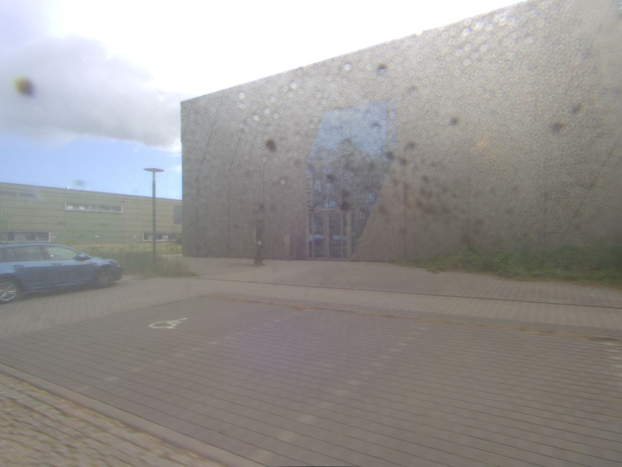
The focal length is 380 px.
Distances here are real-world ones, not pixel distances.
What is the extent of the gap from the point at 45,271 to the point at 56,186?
2717 inches

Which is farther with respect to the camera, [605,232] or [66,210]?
[66,210]

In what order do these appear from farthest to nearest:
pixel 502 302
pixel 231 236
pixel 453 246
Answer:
pixel 231 236 > pixel 453 246 > pixel 502 302

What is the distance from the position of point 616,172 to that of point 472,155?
16.0 ft

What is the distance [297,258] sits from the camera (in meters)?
20.5

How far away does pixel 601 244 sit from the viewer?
13.5 meters

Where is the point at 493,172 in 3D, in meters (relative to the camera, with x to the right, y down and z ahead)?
(7.40, -2.37, 15.40)

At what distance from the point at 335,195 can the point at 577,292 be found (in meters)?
37.1

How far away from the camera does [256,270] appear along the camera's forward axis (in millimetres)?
15982

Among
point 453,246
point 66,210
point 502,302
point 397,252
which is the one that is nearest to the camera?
point 502,302

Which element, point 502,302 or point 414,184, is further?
point 414,184

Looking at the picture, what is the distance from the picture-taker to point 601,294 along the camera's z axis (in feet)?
29.1

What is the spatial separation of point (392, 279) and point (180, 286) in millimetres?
6663

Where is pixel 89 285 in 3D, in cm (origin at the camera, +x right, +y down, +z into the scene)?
(-732, 165, 1269)

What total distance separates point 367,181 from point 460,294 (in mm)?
37165

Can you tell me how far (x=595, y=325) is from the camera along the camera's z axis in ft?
20.5

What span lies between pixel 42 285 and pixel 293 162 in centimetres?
1312

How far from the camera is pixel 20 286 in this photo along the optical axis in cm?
1005

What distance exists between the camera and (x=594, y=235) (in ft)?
44.6

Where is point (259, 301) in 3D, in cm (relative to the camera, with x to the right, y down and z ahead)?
(-121, 155, 900)

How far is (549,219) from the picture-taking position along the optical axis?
47.2 feet

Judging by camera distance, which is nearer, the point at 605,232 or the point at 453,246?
the point at 605,232

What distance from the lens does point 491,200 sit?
1544cm
